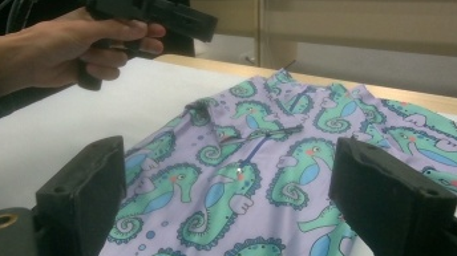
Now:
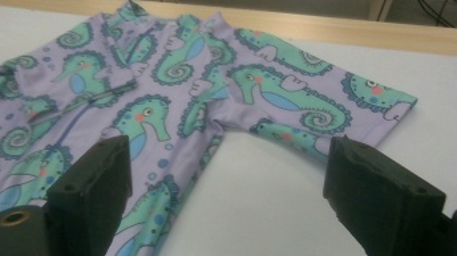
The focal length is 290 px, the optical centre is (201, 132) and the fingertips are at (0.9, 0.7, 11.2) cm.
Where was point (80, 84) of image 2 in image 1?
[253, 122]
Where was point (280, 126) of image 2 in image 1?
[448, 174]
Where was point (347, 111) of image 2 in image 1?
out of view
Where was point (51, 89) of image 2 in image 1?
[233, 123]
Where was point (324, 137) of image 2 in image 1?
out of view
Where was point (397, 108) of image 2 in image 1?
out of view
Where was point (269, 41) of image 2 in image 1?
[417, 111]
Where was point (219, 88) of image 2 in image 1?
[379, 139]
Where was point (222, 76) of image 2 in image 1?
[379, 131]
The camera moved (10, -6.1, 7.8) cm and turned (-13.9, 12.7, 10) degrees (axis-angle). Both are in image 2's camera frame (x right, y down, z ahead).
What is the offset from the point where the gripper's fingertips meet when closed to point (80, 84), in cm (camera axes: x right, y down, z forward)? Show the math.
In image 1: (253, 122)
Lens distortion: small
Without the rotation = (253, 122) rotated by (13.9, -12.7, -10) degrees = (180, 47)
Parallax in x = 180 - 80 = 100 px
Pixels from centre = 180 - 201 = -21 px
Depth = (focal length * move right - pixels from centre * move ahead) / parallax = (290 * 10 - (-21) * 7.8) / 100 = (2900 - (-163.8)) / 100 = 3063.8 / 100 = 30.6 cm
Right of the camera ~ -12.9 cm
Down from the camera ~ -5.2 cm
From the fingertips = (right, down, depth) - fingertips = (-12.9, -5.2, 30.6) - (0.9, 0.7, 11.2) = (-13.8, -5.9, 19.4) cm
Would closing now pinch that exact spot? no
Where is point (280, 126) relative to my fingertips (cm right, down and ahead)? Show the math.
In image 1: (448, 174)
Lens distortion: small
Without the rotation = (448, 174) rotated by (13.9, -12.7, -10) degrees = (353, 70)
Parallax in x = 353 - 280 = 73 px
Pixels from centre = 353 - 201 = 152 px
Depth = (focal length * move right - pixels from centre * move ahead) / parallax = (290 * 10 - 152 * 7.8) / 73 = (2900 - 1185.6) / 73 = 1714.4 / 73 = 23.5 cm
Right of the camera = (x - centre x) * depth / focal length = (280 - 201) * 23.5 / 290 = 6.4 cm
Down from the camera = (y - centre y) * depth / focal length = (126 - 132) * 23.5 / 290 = -0.5 cm
From the fingertips = (right, down, depth) - fingertips = (6.4, -0.5, 23.5) - (0.9, 0.7, 11.2) = (5.5, -1.2, 12.3) cm
Would closing now pinch that exact spot? no
